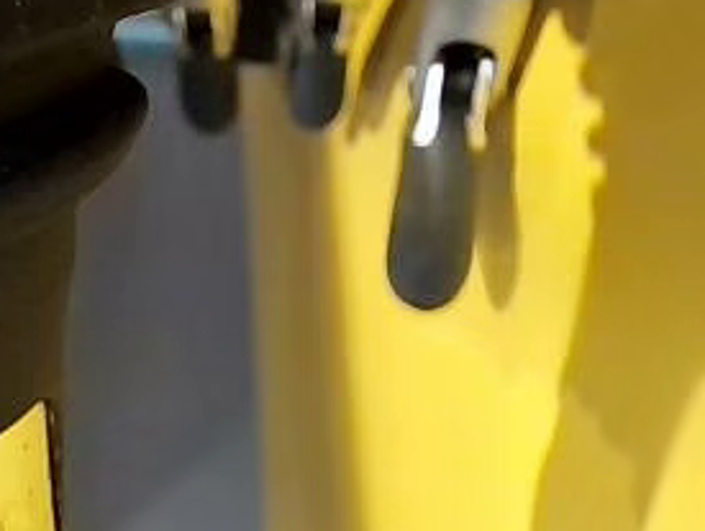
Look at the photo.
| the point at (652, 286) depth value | 12.9 cm |
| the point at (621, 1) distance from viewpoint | 12.6 cm |
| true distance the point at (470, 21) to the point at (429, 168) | 2.6 cm |
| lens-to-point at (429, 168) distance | 14.0 cm |
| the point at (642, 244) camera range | 13.0 cm |
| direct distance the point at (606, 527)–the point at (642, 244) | 5.0 cm |
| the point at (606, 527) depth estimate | 14.4 cm |
